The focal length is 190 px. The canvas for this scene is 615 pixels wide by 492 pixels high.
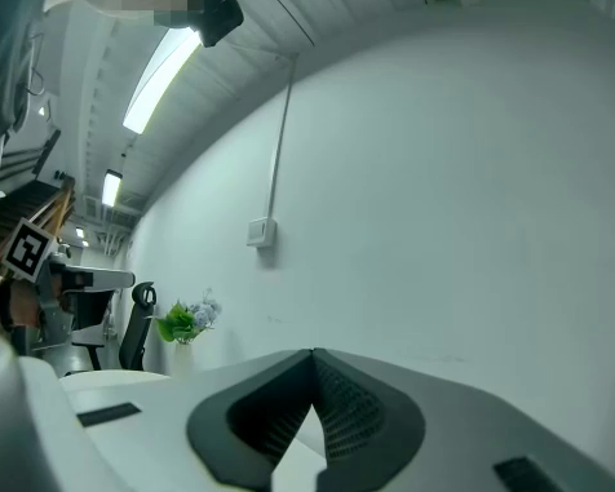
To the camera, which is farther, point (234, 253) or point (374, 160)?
point (234, 253)

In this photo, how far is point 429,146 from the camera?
1.304 ft

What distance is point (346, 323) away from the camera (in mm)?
406

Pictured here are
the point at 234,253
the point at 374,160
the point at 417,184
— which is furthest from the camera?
the point at 234,253

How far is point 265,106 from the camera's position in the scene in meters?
0.987

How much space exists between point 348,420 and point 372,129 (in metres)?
0.632

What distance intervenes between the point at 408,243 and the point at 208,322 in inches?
23.03

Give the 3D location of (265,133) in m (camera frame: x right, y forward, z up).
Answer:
(-0.204, 0.868, 0.540)

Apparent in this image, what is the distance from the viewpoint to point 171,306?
1.039 metres

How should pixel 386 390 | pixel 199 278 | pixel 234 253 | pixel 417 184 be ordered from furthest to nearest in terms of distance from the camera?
pixel 199 278 → pixel 234 253 → pixel 417 184 → pixel 386 390

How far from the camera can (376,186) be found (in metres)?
0.456

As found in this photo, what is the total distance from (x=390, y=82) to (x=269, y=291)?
0.796m

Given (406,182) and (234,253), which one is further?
(234,253)

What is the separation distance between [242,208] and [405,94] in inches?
28.01

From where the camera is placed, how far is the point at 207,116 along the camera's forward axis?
5.221 ft

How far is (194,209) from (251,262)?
782mm

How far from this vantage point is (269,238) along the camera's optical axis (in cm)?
59.8

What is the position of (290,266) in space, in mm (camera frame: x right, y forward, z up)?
(-50, 548, -58)

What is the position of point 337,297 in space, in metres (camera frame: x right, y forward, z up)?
(0.070, 0.437, -0.120)

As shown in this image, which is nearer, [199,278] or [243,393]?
[243,393]

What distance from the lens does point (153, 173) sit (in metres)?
2.423

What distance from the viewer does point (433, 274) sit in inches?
13.00

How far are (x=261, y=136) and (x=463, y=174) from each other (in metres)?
0.866
